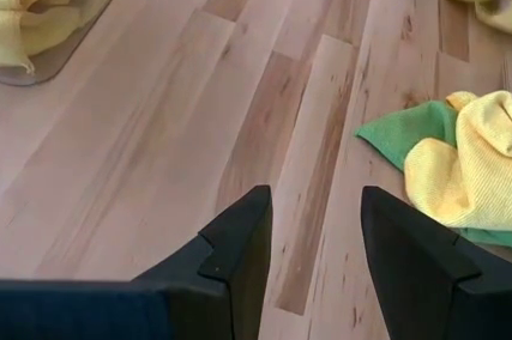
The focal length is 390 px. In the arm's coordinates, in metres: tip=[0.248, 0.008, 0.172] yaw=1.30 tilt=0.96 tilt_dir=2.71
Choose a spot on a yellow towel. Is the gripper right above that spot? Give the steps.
Yellow towel: pixel (494, 184)
Spot straight below the gripper: (241, 319)
Error right in the picture ≈ 0.182 m
Error up in the picture ≈ 0.091 m
Picture right, in the arm's axes = (cos(yaw), sin(yaw)) = (cos(1.30), sin(1.30)) = (0.267, 0.964)
Picture up, in the arm's axes = (-sin(yaw), cos(yaw)) = (-0.964, 0.267)
Move = error right · picture right + error up · picture up = 0.182 · (0.267, 0.964) + 0.091 · (-0.964, 0.267) = (-0.039, 0.200) m
New position = tip + move = (0.248, 0.008) + (-0.039, 0.200) = (0.209, 0.208) m
Distance to move = √((-0.039)² + 0.200²) = 0.204 m
Lined up (within 0.02 m)? 0.204 ≥ 0.02, so no
